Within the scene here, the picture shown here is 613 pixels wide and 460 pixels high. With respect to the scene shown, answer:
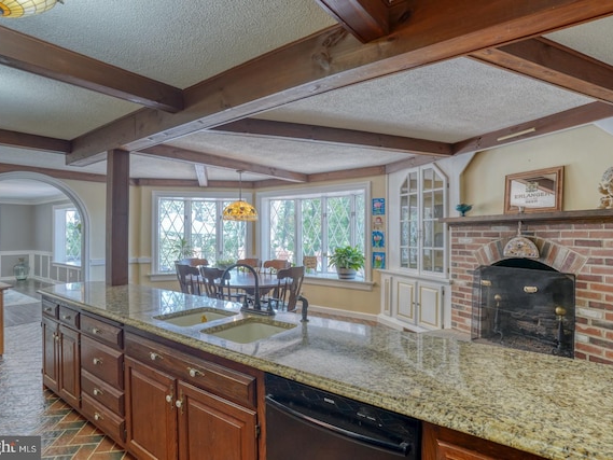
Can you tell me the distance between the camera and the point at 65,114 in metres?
2.99

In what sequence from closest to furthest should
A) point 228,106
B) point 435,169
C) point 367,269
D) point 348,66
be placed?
point 348,66, point 228,106, point 435,169, point 367,269

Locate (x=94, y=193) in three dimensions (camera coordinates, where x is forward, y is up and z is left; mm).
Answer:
(5825, 585, 3384)

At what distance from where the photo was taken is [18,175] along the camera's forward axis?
16.4 ft

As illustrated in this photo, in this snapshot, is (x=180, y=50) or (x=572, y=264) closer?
(x=180, y=50)

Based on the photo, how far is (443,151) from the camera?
3.90 metres

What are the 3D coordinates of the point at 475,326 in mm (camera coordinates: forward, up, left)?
(3567, -961, -1679)

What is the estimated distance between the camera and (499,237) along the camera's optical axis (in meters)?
3.35

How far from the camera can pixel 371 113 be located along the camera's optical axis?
2936mm

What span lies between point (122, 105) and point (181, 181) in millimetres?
3584

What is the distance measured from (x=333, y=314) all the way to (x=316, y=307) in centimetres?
34

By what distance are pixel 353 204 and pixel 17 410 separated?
14.8ft

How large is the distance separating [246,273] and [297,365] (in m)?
3.89

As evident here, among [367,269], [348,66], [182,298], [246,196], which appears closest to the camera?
[348,66]

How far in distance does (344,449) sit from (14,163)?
5.73 m

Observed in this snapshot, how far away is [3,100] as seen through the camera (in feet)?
8.76

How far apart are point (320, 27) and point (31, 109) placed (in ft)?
8.13

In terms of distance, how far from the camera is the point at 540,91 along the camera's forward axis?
2482mm

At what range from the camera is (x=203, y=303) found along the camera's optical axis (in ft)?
8.26

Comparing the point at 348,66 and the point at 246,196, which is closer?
the point at 348,66

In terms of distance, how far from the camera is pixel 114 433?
2228 millimetres

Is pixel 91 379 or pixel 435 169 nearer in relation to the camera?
pixel 91 379

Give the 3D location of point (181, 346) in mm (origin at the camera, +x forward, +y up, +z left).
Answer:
(1777, -568, 609)
